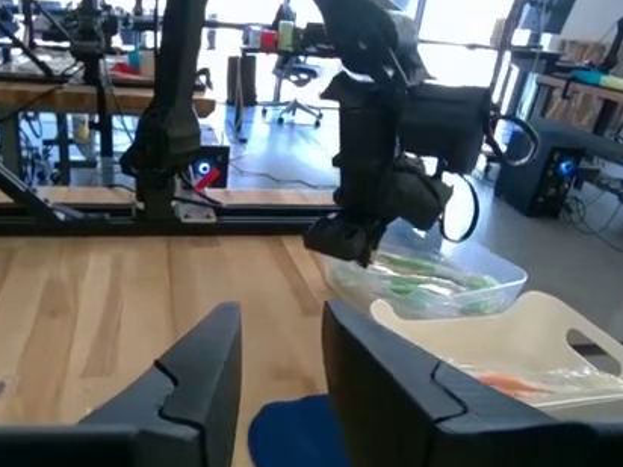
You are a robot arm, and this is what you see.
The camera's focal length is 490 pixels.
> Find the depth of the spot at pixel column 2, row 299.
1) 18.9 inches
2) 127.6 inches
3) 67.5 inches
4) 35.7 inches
1
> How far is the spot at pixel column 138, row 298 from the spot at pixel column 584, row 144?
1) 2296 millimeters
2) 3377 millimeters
2
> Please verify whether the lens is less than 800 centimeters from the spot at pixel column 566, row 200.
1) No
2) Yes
2
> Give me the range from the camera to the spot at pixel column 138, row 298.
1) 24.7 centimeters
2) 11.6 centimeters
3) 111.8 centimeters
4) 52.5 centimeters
4
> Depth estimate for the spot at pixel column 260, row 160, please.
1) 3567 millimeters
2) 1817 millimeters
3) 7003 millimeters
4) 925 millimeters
1
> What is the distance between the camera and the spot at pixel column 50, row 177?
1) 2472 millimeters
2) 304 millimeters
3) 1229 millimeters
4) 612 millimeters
1
